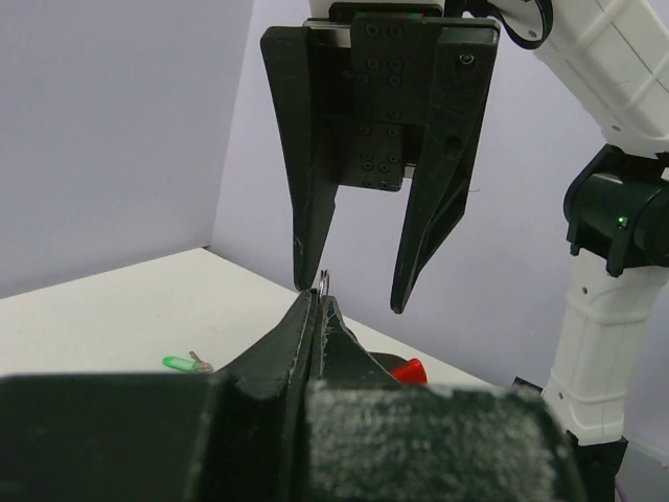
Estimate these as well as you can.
The depth of the point at 183,292 is 75.3 cm.
Between the point at 555,100 and the point at 183,292, the distance is 71.0 cm.
The distance of the point at 423,362 from the point at 648,390 is about 36.2 cm.
The point at 423,362 is at a depth of 74.7 cm.
Going straight from the point at 466,375 to the point at 234,246 covers 58.6 cm.
The distance from the camera to the point at 561,314 is 70.6 cm.
